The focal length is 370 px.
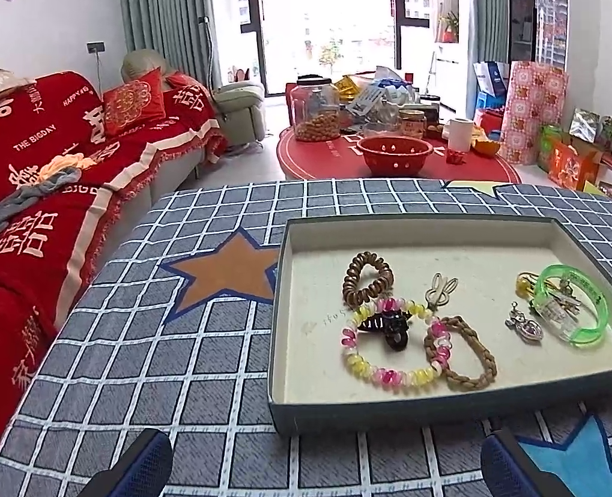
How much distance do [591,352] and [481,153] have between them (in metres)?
0.958

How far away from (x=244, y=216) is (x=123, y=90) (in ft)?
6.586

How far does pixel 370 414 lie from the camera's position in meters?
0.180

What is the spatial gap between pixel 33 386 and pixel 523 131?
2792 millimetres

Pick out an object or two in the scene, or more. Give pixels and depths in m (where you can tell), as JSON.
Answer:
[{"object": "brown braided band", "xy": [466, 353]}, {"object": "green bangle", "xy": [575, 305]}, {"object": "pink-yellow bead bracelet", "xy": [391, 347]}, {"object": "gold hairpin", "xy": [442, 290], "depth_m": 0.291}, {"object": "silver heart pendant", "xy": [524, 326], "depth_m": 0.244}, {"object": "brown coil tie", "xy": [368, 278]}]

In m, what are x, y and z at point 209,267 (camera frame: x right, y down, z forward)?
(-0.096, 0.017, 0.362)

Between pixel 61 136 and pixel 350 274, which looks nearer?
pixel 350 274

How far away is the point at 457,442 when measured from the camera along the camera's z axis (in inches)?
7.07

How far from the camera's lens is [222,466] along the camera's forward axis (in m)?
0.181

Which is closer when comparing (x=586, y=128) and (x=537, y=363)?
(x=537, y=363)

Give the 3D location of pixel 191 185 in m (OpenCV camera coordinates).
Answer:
(-0.702, -0.411, 2.205)

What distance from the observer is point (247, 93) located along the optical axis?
2.391 metres

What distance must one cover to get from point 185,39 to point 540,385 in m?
3.547

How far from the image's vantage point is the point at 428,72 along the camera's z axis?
420.5 centimetres

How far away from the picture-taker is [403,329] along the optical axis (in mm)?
242

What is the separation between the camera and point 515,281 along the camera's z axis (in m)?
0.302

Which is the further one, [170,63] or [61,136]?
[170,63]

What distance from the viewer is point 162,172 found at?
5.151 ft
